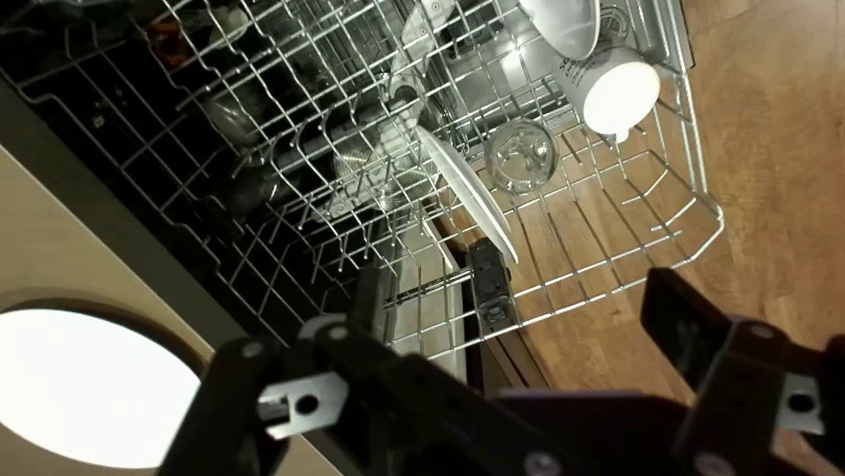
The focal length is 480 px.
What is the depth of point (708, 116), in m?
1.268
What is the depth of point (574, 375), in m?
1.832
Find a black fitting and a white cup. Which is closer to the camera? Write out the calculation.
Black fitting: at (491, 281), depth ~ 64.7 cm
White cup: at (620, 98), depth ~ 49.9 cm
Compare the depths: 49.9 < 64.7
Answer: white cup
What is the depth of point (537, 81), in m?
0.582
